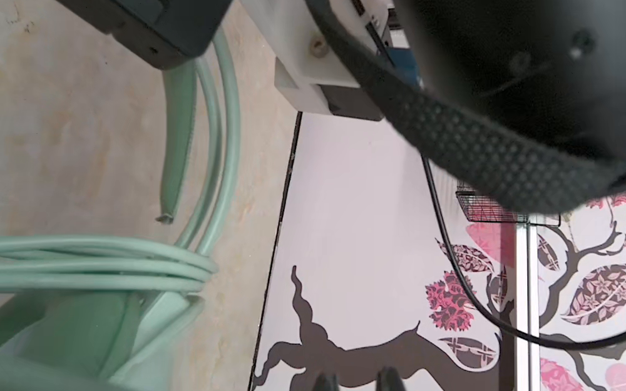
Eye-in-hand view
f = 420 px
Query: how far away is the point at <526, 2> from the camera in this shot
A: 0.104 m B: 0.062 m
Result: B
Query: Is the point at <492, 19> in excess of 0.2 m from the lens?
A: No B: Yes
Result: A
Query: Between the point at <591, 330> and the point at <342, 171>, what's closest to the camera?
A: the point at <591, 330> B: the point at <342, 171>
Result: A
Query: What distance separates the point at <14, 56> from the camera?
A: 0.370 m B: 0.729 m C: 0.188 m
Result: A
